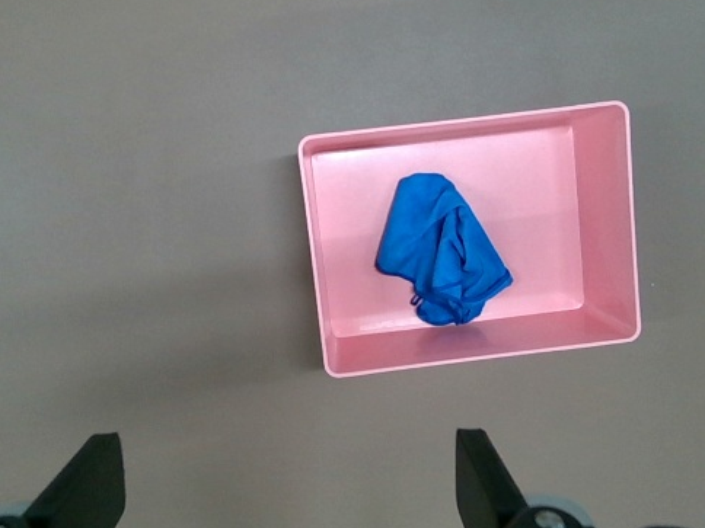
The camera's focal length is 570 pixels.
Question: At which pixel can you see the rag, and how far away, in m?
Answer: (x=440, y=249), 0.605 m

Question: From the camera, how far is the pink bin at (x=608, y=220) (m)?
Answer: 0.599 m

